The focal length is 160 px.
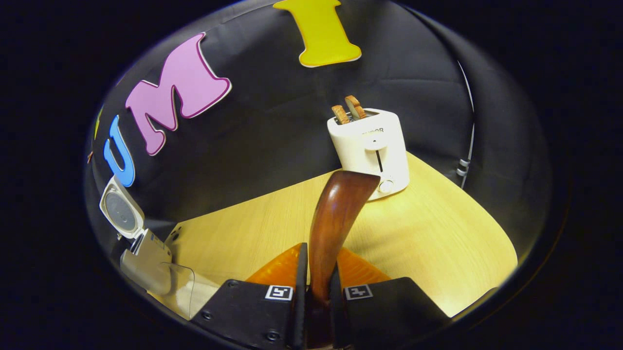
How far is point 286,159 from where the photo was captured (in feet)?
1.412

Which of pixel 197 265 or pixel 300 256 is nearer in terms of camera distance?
pixel 300 256

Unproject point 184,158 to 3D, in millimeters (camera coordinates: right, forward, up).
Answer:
(-376, 336, 69)

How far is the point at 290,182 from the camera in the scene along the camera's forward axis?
48.6 centimetres

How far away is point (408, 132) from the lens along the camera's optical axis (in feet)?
1.238

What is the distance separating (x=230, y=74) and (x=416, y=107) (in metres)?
0.472

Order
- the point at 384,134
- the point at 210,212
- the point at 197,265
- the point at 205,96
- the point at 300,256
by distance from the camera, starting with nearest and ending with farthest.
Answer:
the point at 300,256, the point at 384,134, the point at 205,96, the point at 197,265, the point at 210,212

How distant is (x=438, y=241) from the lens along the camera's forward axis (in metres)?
0.153

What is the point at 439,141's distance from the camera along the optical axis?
1.159 feet

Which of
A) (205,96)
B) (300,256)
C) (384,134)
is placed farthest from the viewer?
(205,96)

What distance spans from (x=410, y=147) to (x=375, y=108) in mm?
174

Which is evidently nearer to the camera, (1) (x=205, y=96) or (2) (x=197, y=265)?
(1) (x=205, y=96)

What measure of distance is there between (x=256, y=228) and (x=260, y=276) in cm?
31.0

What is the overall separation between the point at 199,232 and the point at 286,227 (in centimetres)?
40.9

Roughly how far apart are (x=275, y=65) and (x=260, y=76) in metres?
0.043

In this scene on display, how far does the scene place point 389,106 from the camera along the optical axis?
13.38 inches

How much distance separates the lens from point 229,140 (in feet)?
1.139

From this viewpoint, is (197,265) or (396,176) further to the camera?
(197,265)

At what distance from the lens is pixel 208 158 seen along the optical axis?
1.200ft

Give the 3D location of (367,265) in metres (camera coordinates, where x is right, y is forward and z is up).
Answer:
(0.040, 0.094, -0.072)

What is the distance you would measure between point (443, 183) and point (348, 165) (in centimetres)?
21.0

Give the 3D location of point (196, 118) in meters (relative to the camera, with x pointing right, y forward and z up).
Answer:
(-0.285, 0.271, 0.169)

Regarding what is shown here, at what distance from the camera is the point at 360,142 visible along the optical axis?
21.7cm
